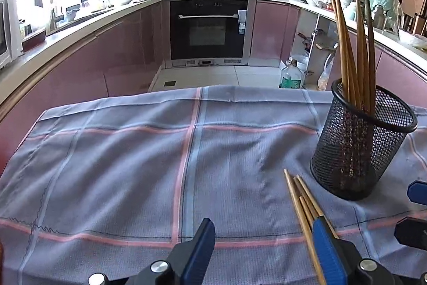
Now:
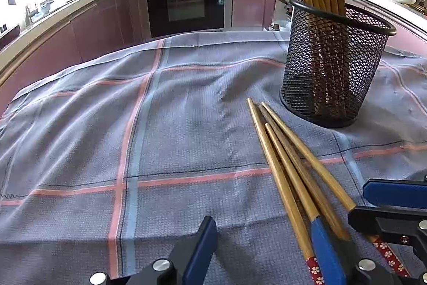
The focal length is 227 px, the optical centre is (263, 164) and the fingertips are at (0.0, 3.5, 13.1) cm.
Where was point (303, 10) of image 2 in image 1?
[341, 103]
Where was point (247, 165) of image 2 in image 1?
[285, 234]
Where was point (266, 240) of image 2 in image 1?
out of view
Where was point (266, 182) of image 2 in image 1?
[300, 248]
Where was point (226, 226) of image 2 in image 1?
[270, 284]
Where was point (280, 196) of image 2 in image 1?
[311, 260]
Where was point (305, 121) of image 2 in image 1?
[331, 194]
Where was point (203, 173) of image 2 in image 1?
[249, 239]
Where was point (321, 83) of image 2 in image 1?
[348, 162]
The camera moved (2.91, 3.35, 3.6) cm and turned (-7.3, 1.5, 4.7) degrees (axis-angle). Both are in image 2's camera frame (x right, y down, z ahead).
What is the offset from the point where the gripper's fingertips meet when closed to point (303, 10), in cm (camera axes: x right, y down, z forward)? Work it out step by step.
Same point in image 1: (341, 103)
Lens distortion: too large to triangulate
Estimated depth: about 12.8 cm
Right of the camera: about 2.8 cm
Down from the camera: about -10.6 cm
From the fingertips = (right, down, depth) - fingertips = (2.8, -10.6, 12.8) - (0.0, 3.5, 13.1) = (2.8, -14.1, -0.3) cm
Is that point where the fingertips would close? no
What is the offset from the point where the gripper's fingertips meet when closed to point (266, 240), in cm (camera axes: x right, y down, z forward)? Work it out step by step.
Same point in image 1: out of view, so can't triangulate
Estimated depth: about 12.5 cm
Right of the camera: about 0.2 cm
Down from the camera: about 4.4 cm
From the fingertips = (right, down, depth) - fingertips = (0.2, 4.4, 12.5) - (0.0, 3.5, 13.1) = (0.2, 0.9, -0.6) cm
Is that point where the fingertips would close? yes
